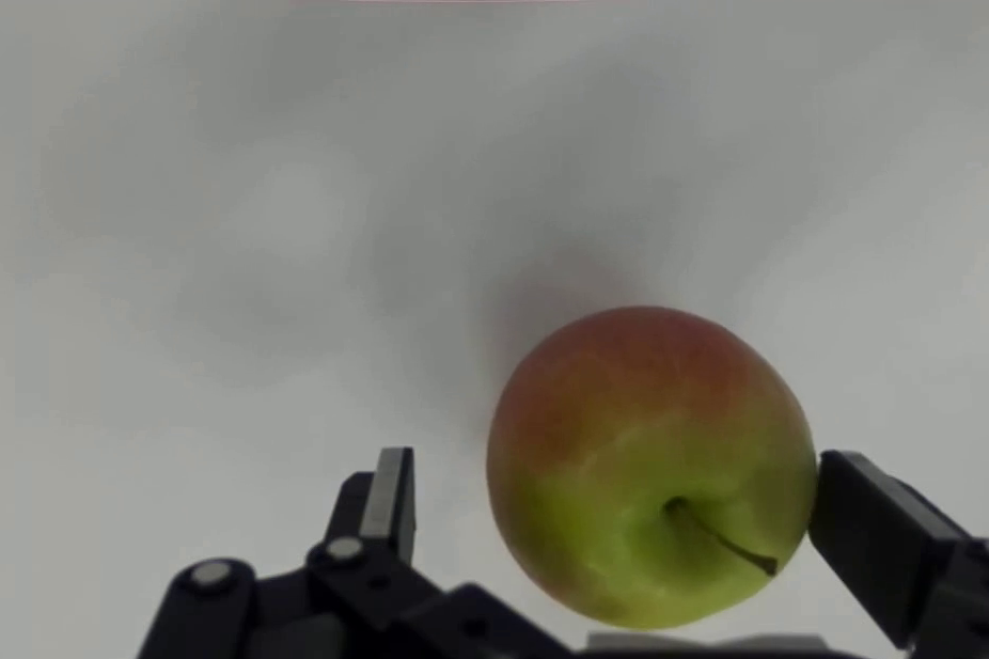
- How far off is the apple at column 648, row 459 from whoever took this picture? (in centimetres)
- approx. 12.8 centimetres
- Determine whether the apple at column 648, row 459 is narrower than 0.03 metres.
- no
